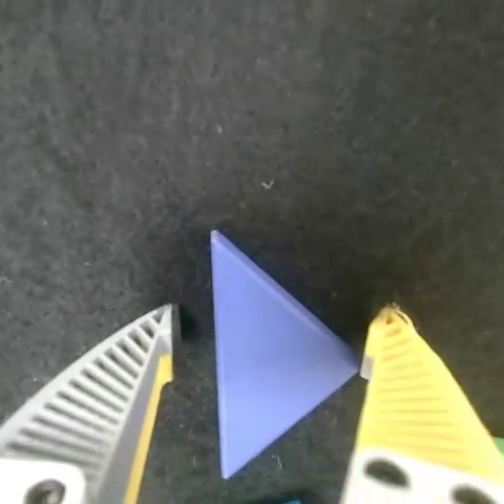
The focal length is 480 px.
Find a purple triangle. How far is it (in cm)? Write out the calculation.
Pixel: (267, 358)
Edges: (216, 354), (349, 348)
Size in the image = sqrt((349 - 216)^2 + (354 - 348)^2) = 133 px
Real size: about 3.3 cm
Depth = focal length * real size / size in the image = 480 * 3.3 / 133 = 11.9 cm
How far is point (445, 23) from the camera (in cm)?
9.8
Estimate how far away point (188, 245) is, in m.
0.112
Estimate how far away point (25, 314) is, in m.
0.117
